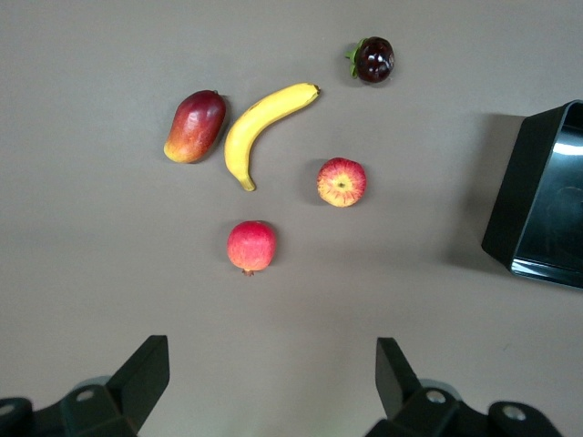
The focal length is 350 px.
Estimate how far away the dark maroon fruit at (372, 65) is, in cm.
47.2
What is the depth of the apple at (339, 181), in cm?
51.1
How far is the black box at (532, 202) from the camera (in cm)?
55.4
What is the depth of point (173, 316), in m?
0.631
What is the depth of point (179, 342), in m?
0.641
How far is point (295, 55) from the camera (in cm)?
54.0
